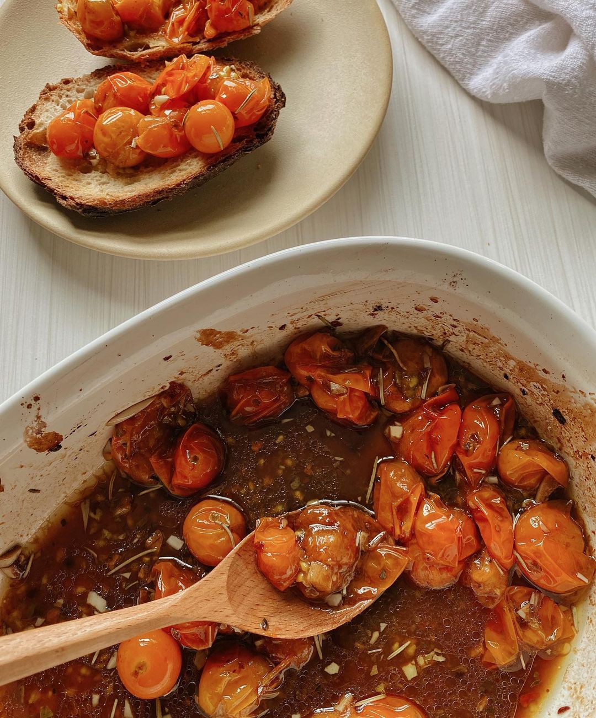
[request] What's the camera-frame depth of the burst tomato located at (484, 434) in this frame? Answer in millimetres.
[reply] The burst tomato located at (484, 434) sits about 338 millimetres away.
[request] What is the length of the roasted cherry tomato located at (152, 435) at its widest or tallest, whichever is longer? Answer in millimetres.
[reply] Around 35 millimetres, longest side.
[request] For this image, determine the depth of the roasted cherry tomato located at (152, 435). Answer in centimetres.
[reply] The roasted cherry tomato located at (152, 435) sits about 33.3 centimetres away.
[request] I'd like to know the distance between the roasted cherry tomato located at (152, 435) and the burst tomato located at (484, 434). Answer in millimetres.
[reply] roughly 110 millimetres
